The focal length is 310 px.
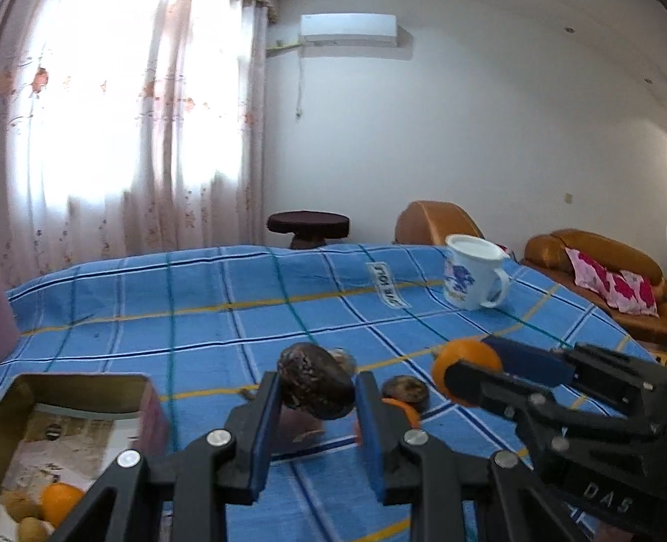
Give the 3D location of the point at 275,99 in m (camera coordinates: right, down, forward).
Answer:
(-0.478, -1.524, 2.332)

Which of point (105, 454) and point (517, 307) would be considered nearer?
point (105, 454)

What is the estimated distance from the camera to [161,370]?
0.25 m

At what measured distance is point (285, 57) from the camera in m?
2.20

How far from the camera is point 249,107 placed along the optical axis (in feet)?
6.80

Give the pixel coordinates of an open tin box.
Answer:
(4,466)

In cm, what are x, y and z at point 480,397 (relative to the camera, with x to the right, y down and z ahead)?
(6.4, 5.2, 11.1)

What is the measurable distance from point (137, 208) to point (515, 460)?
1.51 m

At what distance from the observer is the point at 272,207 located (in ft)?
8.57

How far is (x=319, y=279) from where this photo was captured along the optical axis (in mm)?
437

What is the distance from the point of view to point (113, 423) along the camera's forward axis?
0.567ft

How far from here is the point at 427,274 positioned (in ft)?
1.65

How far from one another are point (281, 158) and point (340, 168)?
51.9cm

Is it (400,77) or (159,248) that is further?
(400,77)

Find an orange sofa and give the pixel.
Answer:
(595,258)

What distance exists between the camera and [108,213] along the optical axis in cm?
99.7

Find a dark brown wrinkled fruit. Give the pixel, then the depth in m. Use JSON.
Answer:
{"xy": [314, 379], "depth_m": 0.112}

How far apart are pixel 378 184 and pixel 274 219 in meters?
0.95

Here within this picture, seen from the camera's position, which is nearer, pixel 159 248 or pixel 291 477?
pixel 291 477

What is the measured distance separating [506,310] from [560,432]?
408 millimetres
